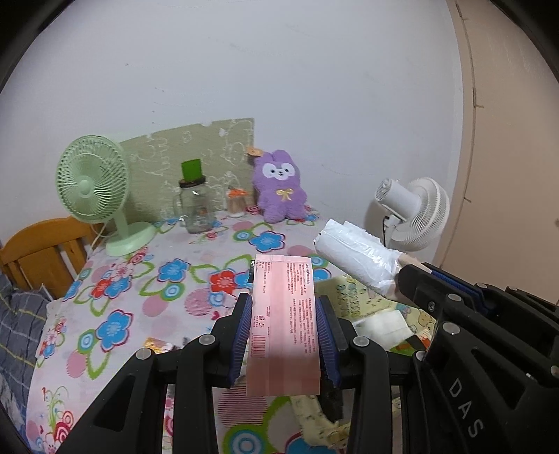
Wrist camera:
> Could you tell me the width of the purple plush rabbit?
Around 117mm, I'd say.
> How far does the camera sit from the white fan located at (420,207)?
About 629mm from the camera.
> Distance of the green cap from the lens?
It's roughly 466mm from the lens.
